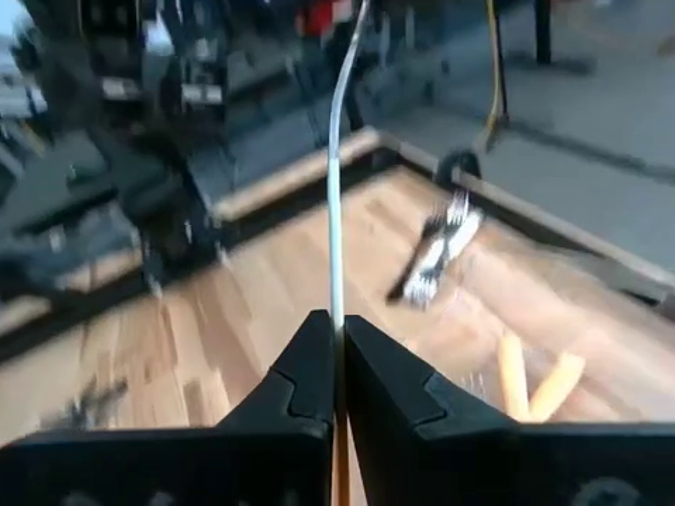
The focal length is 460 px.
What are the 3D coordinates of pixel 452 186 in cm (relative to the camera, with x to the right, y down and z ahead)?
(15.3, -9.0, 62.7)

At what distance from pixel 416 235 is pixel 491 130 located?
2.267 m

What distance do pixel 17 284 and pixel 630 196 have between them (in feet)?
6.708

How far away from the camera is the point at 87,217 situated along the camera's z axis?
38.14 inches

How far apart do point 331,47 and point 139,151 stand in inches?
81.33

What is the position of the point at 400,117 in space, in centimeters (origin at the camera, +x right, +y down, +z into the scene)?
(42.6, -93.9, 318.6)

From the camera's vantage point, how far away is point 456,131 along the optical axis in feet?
8.972

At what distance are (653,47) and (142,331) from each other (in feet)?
11.249

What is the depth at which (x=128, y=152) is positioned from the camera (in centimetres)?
60.4

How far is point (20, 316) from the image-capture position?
0.678 metres

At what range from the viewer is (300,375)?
0.072m

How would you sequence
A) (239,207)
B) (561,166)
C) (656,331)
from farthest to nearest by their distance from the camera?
1. (561,166)
2. (239,207)
3. (656,331)

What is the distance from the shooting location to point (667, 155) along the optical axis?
1993mm

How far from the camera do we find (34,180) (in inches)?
44.58

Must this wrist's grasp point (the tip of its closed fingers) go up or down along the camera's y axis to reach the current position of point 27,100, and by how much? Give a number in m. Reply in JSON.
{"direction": "up", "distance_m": 0.132}

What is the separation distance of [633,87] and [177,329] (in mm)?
2834

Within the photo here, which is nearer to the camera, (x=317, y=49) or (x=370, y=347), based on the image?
(x=370, y=347)

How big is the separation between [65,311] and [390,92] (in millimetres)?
3336

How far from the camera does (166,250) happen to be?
0.647 meters

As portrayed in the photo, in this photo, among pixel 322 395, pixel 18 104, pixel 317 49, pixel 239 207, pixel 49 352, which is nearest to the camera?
pixel 322 395

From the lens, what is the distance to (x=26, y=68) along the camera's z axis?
31.3cm

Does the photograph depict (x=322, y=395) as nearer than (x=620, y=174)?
Yes

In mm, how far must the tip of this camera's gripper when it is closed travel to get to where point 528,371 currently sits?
324

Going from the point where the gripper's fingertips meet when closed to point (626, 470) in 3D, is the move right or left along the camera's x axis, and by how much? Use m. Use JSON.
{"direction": "right", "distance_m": 0.021}

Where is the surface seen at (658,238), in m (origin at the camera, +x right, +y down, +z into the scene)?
(1.099, -0.051, 1.636)

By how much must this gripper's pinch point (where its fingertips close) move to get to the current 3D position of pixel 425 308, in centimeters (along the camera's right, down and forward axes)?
(8.7, 3.9, 36.9)

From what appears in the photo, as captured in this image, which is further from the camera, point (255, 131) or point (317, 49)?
point (255, 131)
